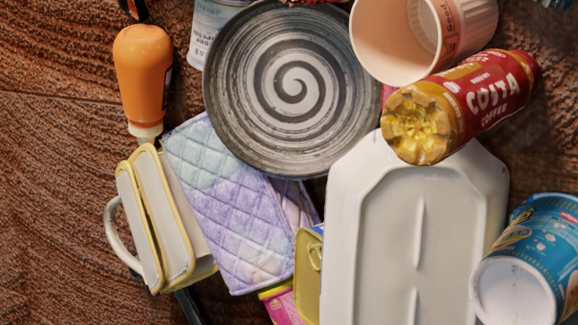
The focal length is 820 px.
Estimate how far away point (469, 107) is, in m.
0.590
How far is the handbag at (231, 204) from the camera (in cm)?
87.2
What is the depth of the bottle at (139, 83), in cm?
94.7
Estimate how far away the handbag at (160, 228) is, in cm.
97.0
